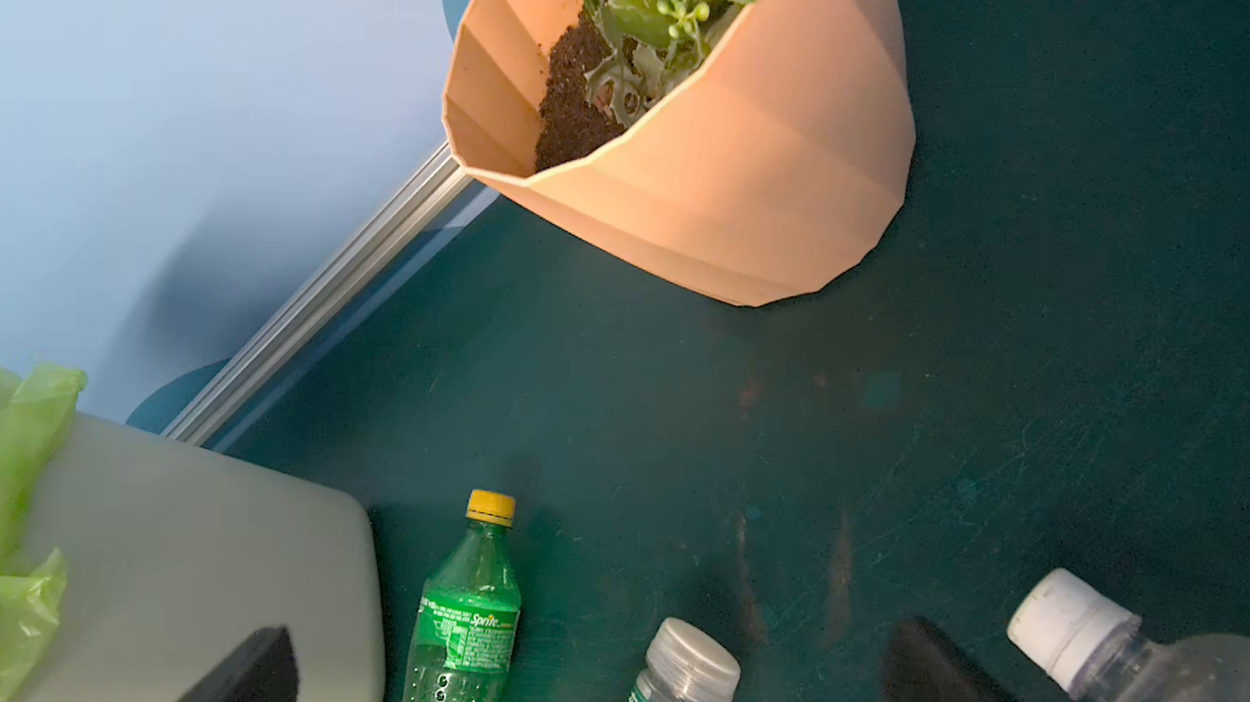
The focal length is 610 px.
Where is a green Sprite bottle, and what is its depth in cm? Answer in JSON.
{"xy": [468, 613], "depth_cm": 35.4}
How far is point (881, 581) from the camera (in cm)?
26.8
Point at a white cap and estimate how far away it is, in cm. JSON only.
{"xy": [1065, 621], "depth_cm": 19.4}
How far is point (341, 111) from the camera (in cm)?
48.8
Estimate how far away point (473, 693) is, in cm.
34.7
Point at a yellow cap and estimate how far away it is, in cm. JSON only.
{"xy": [492, 508], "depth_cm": 38.9}
